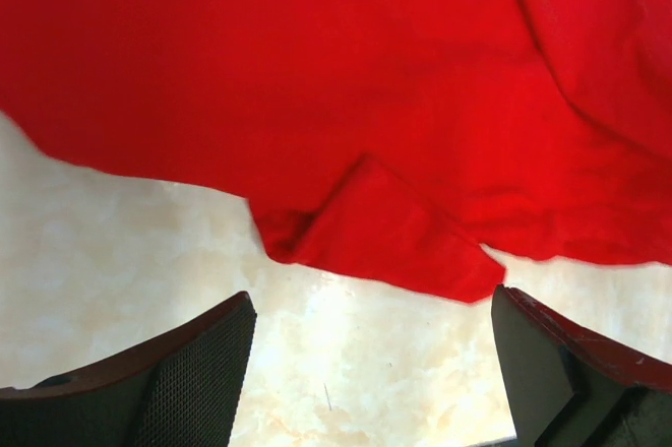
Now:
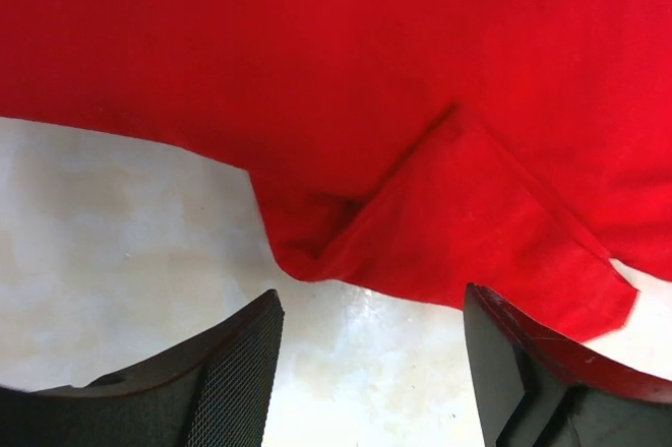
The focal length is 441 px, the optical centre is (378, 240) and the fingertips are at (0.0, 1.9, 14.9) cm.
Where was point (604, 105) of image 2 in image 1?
[457, 148]
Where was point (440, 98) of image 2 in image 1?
[356, 150]
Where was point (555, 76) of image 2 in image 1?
[424, 134]
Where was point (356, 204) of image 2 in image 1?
[313, 217]
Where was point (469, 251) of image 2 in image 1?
[385, 243]
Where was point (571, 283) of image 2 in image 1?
[454, 261]
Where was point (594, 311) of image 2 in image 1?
[475, 281]
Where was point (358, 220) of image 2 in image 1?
[314, 226]
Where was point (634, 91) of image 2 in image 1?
[475, 140]
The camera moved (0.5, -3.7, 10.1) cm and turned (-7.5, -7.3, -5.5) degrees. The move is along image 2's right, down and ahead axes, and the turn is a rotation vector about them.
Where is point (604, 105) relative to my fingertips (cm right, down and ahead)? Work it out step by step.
Match in image 1: (457, 148)
Lens distortion: small
With the camera's turn undone = (457, 148) rotated by (7.5, 7.3, 5.5) degrees = (533, 93)
Shift in x = 533 - 604 = -71 px
Pixels from centre = 533 - 378 = 155 px
Depth = (focal length · move right - pixels from centre · move ahead) / shift = (441 · 0.5 - 155 · 10.1) / (-71) = (220.5 - 1565.5) / (-71) = -1345 / (-71) = 18.9 cm
Right of the camera = (x - centre x) · depth / focal length = (604 - 378) · 18.9 / 441 = 9.7 cm
Down from the camera = (y - centre y) · depth / focal length = (105 - 240) · 18.9 / 441 = -5.8 cm
From the fingertips = (right, down, depth) - fingertips = (9.7, -5.8, 18.9) - (0.0, 1.9, 14.9) = (9.7, -7.7, 4.0) cm
Between the fingers? no
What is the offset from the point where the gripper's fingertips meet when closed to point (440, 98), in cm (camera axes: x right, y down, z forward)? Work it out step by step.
Match in image 1: (356, 150)
Lens distortion: small
With the camera's turn undone = (356, 150) rotated by (7.5, 7.3, 5.5) degrees = (424, 88)
Shift in x = 424 - 440 = -16 px
Pixels from centre = 424 - 378 = 46 px
Depth = (focal length · move right - pixels from centre · move ahead) / shift = (441 · 0.5 - 46 · 10.1) / (-16) = (220.5 - 464.6) / (-16) = -244.1 / (-16) = 15.3 cm
Right of the camera = (x - centre x) · depth / focal length = (440 - 378) · 15.3 / 441 = 2.2 cm
Down from the camera = (y - centre y) · depth / focal length = (98 - 240) · 15.3 / 441 = -4.9 cm
From the fingertips = (right, down, depth) - fingertips = (2.2, -4.9, 15.3) - (0.0, 1.9, 14.9) = (2.2, -6.8, 0.4) cm
Between the fingers? no
